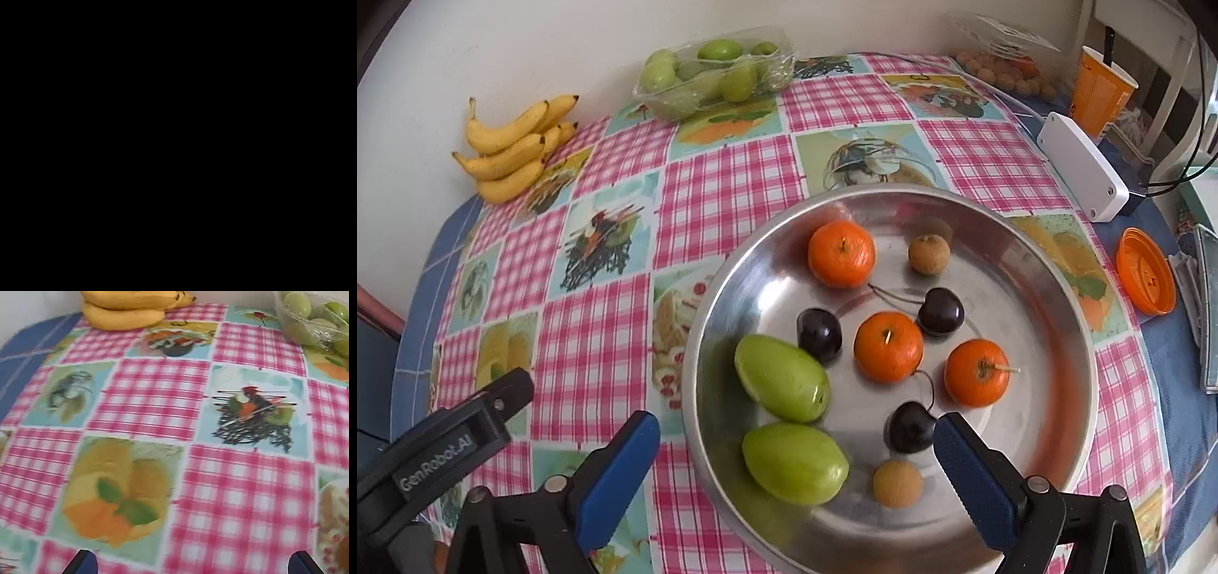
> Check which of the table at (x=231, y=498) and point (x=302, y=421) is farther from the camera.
point (x=302, y=421)
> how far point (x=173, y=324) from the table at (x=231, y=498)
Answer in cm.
30.9 centimeters
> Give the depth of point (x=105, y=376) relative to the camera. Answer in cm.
31.2 centimeters
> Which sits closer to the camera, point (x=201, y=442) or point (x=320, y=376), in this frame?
point (x=201, y=442)
